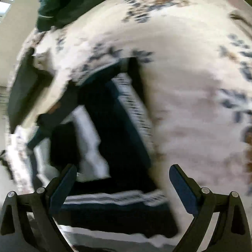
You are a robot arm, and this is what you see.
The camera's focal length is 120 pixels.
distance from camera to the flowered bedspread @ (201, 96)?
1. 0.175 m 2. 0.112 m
1. 0.175 m

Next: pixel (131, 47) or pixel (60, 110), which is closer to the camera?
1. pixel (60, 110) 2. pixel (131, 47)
2. pixel (131, 47)

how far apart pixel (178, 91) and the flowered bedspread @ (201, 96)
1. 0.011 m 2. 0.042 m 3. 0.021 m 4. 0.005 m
2. 0.042 m

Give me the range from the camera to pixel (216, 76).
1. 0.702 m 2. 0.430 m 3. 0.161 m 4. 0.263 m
3. 0.161 m

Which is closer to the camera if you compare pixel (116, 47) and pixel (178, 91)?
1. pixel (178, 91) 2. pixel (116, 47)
1. pixel (178, 91)

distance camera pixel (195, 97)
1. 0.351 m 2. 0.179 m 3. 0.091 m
2. 0.179 m

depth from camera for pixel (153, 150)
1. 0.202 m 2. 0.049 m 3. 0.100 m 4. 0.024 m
1. 0.202 m

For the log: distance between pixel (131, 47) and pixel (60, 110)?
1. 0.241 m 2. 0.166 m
1. 0.241 m

